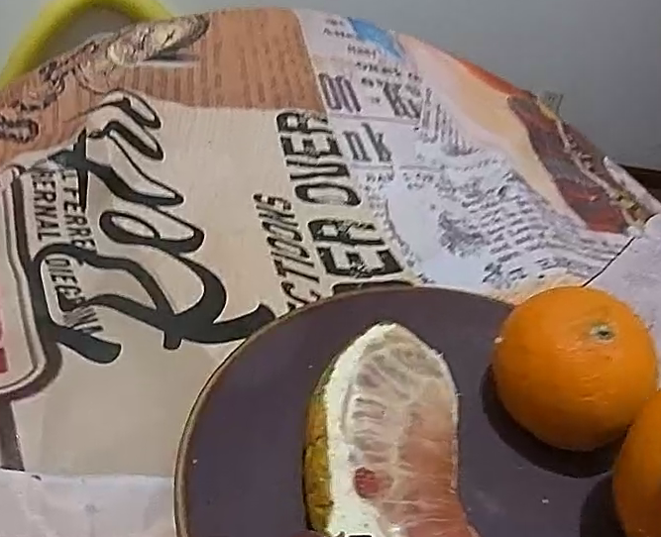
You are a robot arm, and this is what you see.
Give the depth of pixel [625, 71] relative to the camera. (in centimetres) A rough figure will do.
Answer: ~175cm
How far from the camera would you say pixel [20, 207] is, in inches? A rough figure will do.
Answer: ~11in
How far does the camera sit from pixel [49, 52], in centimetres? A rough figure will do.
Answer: ~120cm
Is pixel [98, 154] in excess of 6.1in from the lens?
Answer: yes
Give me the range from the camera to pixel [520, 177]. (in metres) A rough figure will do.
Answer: ~0.43m
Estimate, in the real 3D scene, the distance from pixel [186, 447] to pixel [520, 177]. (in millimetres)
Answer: ~336mm
